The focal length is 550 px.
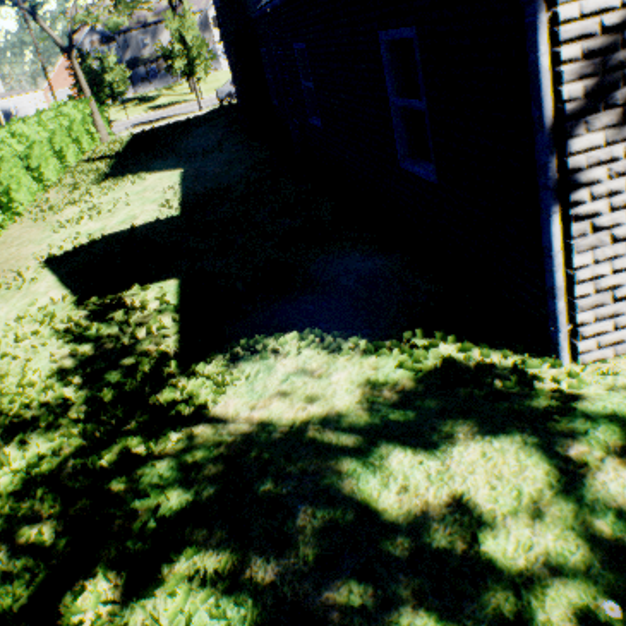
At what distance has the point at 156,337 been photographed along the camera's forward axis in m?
6.47

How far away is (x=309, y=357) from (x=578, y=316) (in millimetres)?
2133

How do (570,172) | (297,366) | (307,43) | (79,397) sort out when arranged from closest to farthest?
(570,172), (297,366), (79,397), (307,43)

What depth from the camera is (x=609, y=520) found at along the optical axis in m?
3.11

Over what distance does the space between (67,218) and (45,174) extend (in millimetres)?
6615

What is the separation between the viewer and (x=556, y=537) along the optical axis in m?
3.04

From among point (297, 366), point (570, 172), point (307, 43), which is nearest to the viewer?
point (570, 172)

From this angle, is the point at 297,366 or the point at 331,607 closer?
the point at 331,607

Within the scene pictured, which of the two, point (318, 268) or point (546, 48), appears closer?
point (546, 48)

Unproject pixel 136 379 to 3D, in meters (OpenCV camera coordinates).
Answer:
(-1.84, 0.67, 5.57)

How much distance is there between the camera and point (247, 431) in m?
4.29

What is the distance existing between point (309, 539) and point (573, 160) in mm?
2858

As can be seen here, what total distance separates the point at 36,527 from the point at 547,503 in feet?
10.9

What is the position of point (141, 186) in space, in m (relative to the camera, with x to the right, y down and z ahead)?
(-4.80, -3.54, 14.45)

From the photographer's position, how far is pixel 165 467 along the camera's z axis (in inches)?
165

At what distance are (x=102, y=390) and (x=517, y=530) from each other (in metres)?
4.03

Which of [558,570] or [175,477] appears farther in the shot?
[175,477]

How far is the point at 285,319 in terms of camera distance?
5954 millimetres

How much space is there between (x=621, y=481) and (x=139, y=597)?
2.64 m

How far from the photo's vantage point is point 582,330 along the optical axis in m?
4.35

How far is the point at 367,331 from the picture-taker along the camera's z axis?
5.32 m

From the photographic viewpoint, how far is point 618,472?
3.31m

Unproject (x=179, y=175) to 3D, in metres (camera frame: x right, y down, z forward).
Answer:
(-3.73, -3.81, 14.46)
